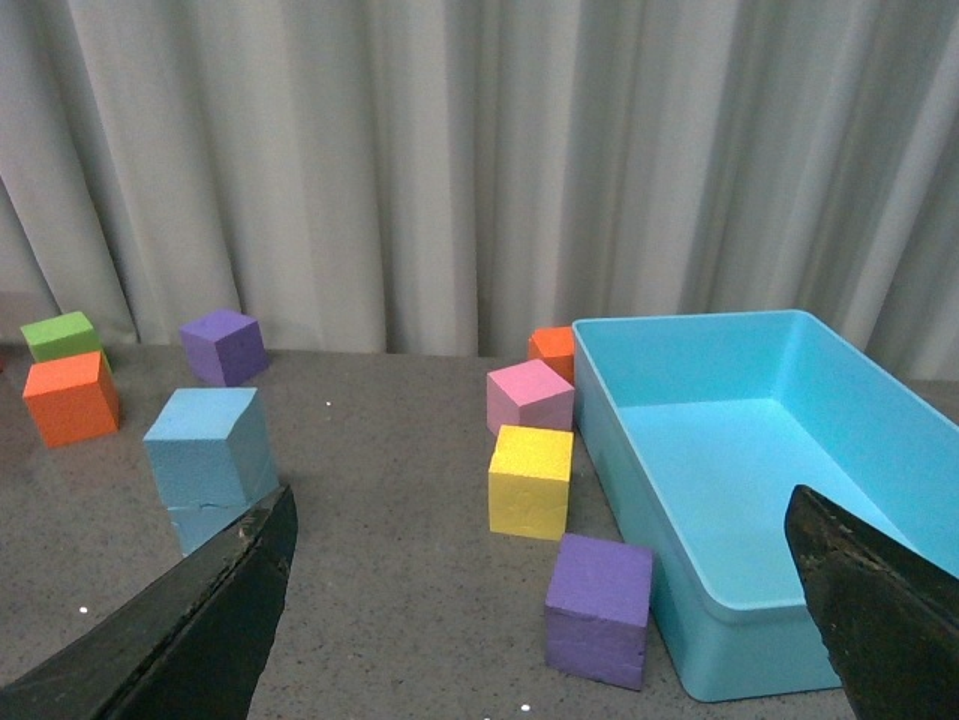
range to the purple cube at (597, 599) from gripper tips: 28 centimeters
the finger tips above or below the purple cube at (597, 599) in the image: above
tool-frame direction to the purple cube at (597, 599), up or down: down
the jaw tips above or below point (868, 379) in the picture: below
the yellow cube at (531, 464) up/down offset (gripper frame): down 21 centimeters
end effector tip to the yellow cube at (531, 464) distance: 35 centimeters
